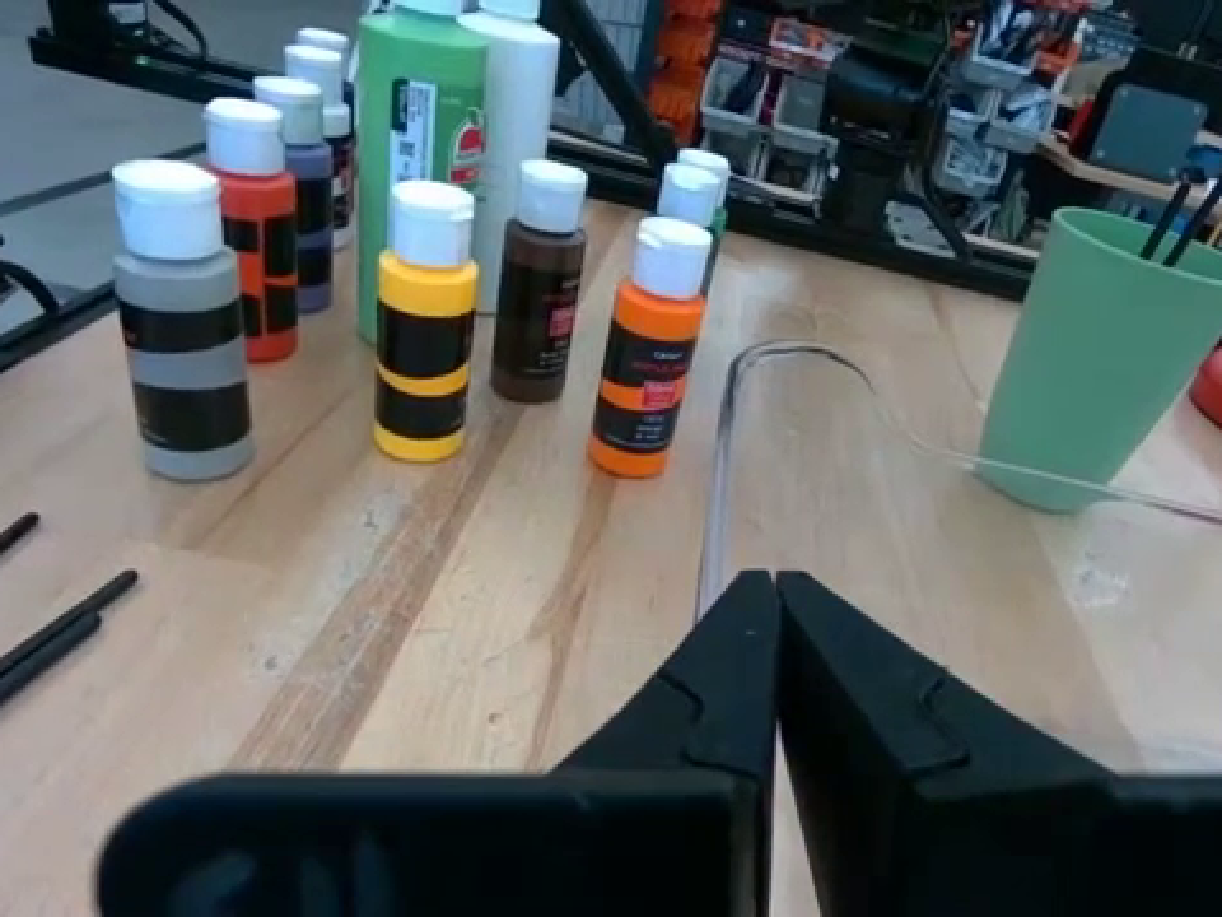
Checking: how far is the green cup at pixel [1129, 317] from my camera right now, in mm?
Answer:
About 330 mm.
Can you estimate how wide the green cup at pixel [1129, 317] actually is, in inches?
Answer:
Roughly 3 in.
